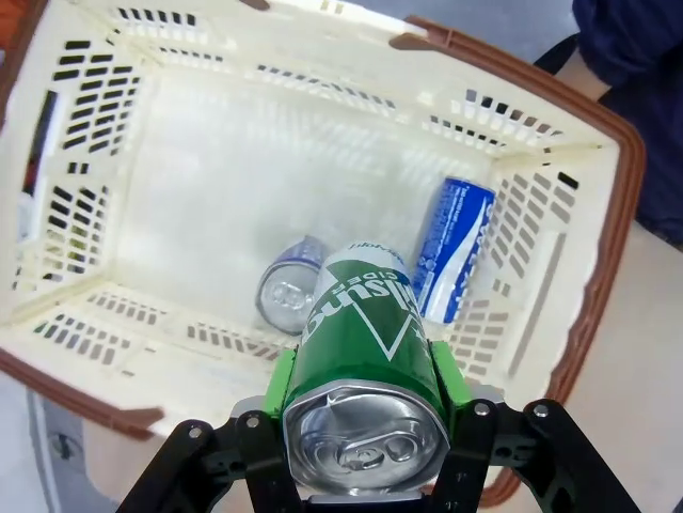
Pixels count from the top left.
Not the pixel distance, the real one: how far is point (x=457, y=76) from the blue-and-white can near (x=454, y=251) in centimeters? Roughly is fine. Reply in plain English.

The blue-and-white can near (x=454, y=251) lies at a distance from point (x=457, y=76) of about 17 cm.

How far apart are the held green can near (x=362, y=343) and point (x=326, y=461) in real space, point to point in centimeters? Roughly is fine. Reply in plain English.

The 3D distance between the held green can near (x=362, y=343) and point (x=326, y=461) comes to 4 cm.

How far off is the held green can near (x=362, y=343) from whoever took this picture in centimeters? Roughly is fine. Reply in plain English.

The picture puts the held green can near (x=362, y=343) at a depth of 12 cm.

